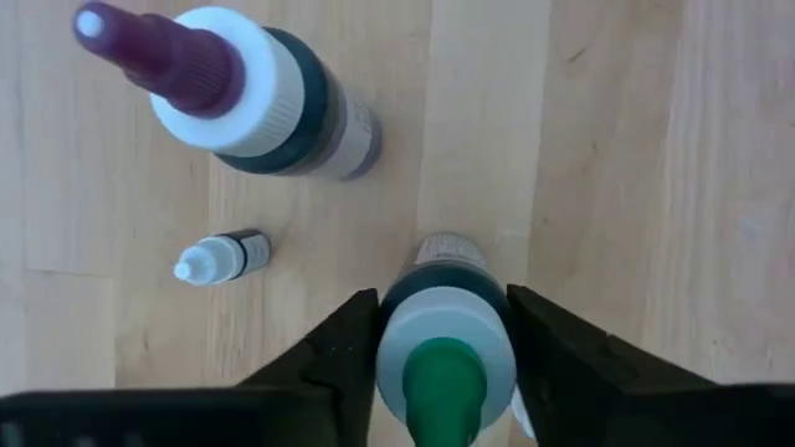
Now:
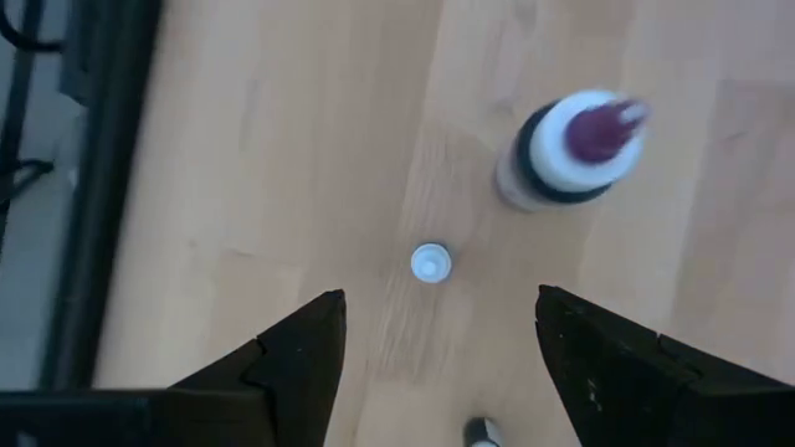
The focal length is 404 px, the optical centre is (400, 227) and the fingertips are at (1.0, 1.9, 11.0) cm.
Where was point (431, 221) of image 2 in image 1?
[242, 209]
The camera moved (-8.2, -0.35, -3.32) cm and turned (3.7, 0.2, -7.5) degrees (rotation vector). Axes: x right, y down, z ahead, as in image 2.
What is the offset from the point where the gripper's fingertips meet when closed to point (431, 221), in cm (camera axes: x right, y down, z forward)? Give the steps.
Match in image 1: (242, 209)
Lens distortion: small
Without the rotation = (242, 209) rotated by (-3.7, -0.2, 7.5) degrees = (243, 214)
Shift in x = 243 - 431 = -188 px
Pixels from centre = 243 - 400 = -157 px
Depth = (focal length * move right - pixels from centre * move ahead) / shift = (404 * (-8.2) - (-157) * (-3.32)) / (-188) = (-3312.8 - 521.24) / (-188) = -3834.04 / (-188) = 20.4 cm
Right of the camera = (x - centre x) * depth / focal length = (431 - 400) * 20.4 / 404 = 1.6 cm
Down from the camera = (y - centre y) * depth / focal length = (221 - 227) * 20.4 / 404 = -0.3 cm
From the fingertips = (right, down, depth) - fingertips = (1.6, -0.3, 20.4) - (1.0, 1.9, 11.0) = (0.6, -2.2, 9.4) cm
Is that point where the fingertips would close? no
